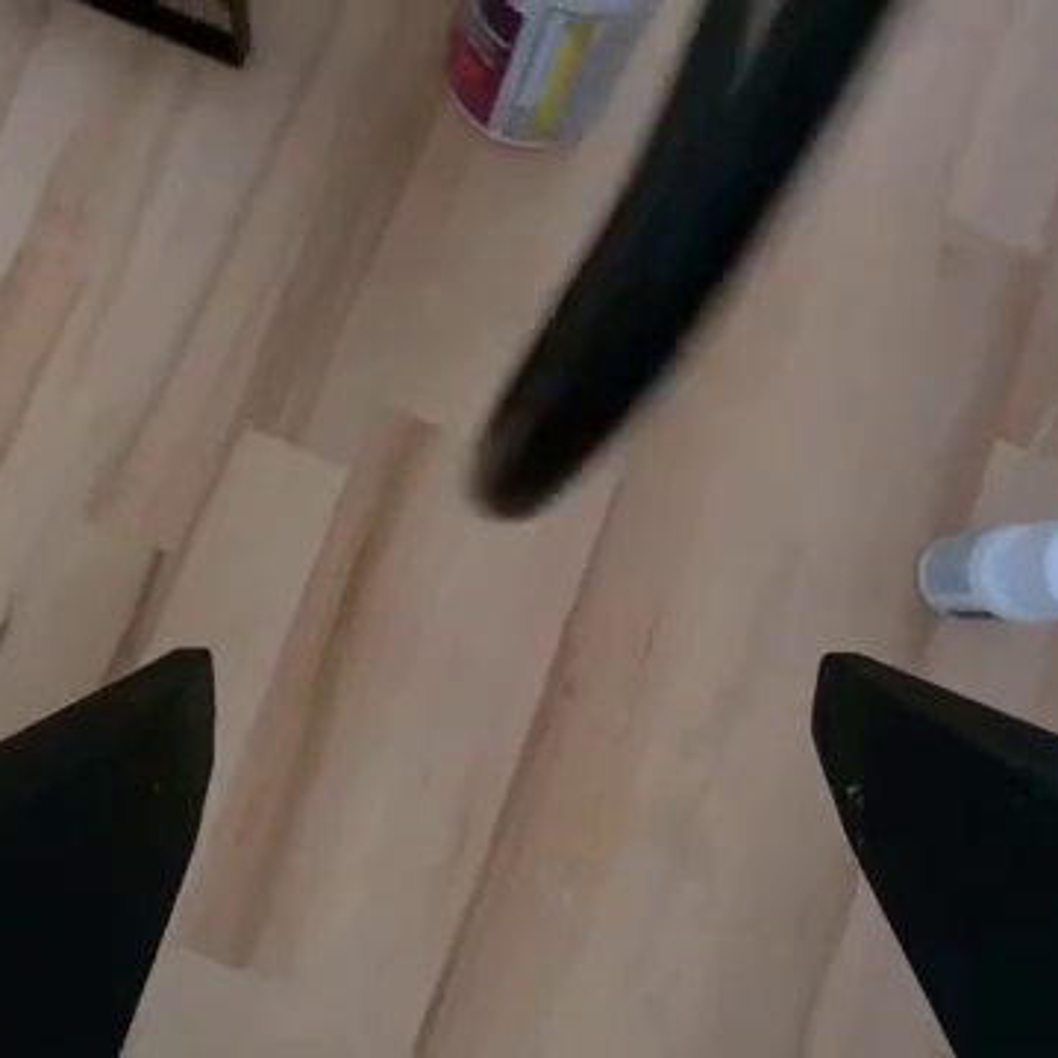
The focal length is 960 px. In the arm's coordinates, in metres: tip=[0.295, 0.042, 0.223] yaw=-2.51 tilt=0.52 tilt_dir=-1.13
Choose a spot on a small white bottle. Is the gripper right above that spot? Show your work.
Small white bottle: at (1030, 574)
Where the gripper would land: (405, 696)
Error right in the image ≈ 0.202 m
Error up in the image ≈ 0.039 m
Image right, in the arm's axes = (cos(yaw), sin(yaw)) = (cos(-2.51), sin(-2.51)) = (-0.807, -0.590)
Image up, in the arm's axes = (-sin(yaw), cos(yaw)) = (0.590, -0.807)
Move = error right × image right + error up × image up = 0.202 × (-0.807, -0.590) + 0.039 × (0.590, -0.807) = (-0.140, -0.151) m
New position = tip + move = (0.295, 0.042) + (-0.140, -0.151) = (0.155, -0.109) m
Distance to move = √((-0.140)² + (-0.151)²) = 0.206 m
Lined up (within 0.02 m)? 0.206 ≥ 0.02, so no
